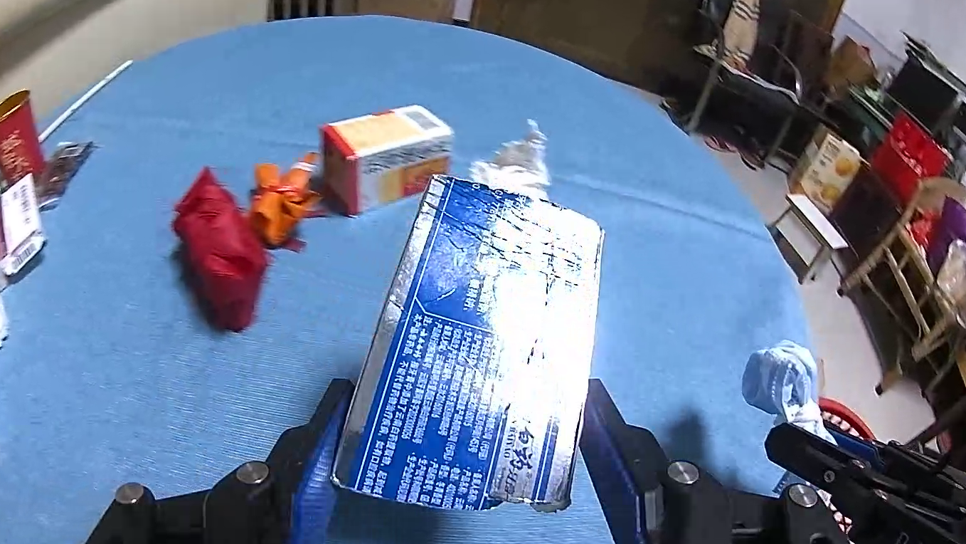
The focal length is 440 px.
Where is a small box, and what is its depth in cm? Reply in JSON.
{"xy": [382, 158], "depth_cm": 27.1}
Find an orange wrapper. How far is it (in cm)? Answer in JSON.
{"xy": [283, 200], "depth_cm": 25.5}
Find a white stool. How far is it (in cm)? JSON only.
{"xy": [801, 206], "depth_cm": 134.0}
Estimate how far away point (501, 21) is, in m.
2.325
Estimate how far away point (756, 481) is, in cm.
19.2
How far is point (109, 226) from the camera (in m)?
0.249
